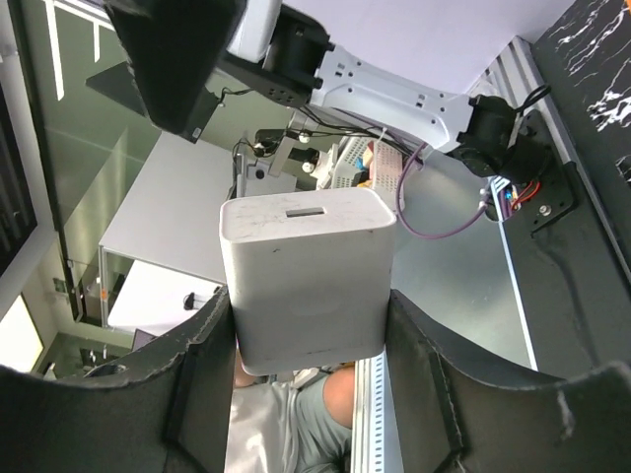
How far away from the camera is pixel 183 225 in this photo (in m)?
2.513

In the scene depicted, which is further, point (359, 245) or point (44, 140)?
point (44, 140)

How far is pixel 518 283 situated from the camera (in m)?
0.514

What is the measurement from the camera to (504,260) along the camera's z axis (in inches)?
21.67

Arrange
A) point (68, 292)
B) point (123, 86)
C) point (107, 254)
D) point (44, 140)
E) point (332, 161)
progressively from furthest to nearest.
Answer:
point (68, 292) > point (44, 140) > point (107, 254) > point (332, 161) > point (123, 86)

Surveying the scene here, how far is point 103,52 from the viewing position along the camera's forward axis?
2.744m

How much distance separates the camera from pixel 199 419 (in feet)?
0.262

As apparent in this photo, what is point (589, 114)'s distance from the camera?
49.8cm

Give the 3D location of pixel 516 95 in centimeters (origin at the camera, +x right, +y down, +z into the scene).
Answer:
(33.2, -24.6, 64.7)

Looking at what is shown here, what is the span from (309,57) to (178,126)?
315mm

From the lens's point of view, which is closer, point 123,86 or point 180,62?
point 180,62

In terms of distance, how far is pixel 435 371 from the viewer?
68 mm

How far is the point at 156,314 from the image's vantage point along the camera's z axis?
316.2 cm

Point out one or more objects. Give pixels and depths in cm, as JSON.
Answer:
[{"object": "white boxy adapter", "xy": [306, 282], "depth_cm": 11.7}]

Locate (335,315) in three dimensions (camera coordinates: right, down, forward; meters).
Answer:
(0.005, 0.024, 0.125)

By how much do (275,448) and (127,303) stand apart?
2.574 meters

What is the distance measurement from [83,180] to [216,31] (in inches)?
168.44

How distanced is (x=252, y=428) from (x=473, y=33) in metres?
1.067
